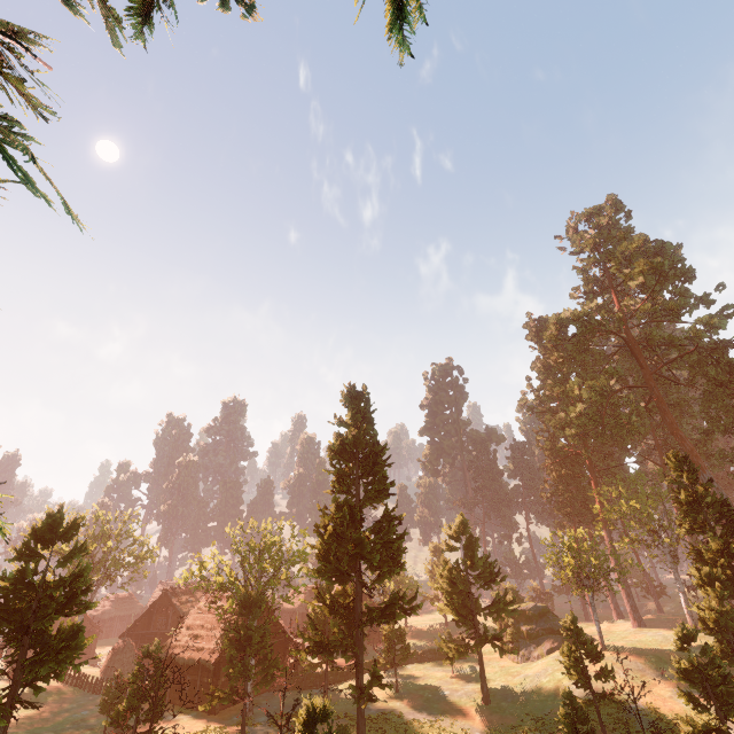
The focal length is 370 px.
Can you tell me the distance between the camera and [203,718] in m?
28.3

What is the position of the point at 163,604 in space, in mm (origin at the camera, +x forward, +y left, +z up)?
(45094, 25013, -29240)

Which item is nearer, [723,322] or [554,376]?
[723,322]

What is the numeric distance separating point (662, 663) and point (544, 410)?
3642 centimetres

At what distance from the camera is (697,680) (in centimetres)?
1939

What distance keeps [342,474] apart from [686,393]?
5115 centimetres

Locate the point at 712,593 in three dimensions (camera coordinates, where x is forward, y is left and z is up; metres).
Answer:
(22.83, -21.51, -14.09)

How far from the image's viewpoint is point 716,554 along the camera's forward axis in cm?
2494

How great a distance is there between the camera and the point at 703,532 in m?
26.5

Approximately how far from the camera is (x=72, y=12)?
161 inches

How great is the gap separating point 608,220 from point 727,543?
1740 inches

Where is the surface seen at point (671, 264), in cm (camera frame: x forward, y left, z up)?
(4450, -3692, 1245)

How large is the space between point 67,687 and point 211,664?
1865 cm

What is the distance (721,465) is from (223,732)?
59160 mm

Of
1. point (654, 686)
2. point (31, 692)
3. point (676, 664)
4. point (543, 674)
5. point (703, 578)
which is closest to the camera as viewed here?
point (676, 664)

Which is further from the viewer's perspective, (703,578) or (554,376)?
(554,376)

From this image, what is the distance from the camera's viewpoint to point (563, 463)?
2176 inches

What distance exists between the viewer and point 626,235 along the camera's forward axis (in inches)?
1951

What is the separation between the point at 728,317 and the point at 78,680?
3200 inches

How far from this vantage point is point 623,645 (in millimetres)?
36969

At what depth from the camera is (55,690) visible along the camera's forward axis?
34938 millimetres

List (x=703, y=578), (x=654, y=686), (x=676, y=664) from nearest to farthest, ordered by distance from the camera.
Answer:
(x=676, y=664)
(x=703, y=578)
(x=654, y=686)

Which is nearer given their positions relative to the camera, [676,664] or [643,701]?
[676,664]
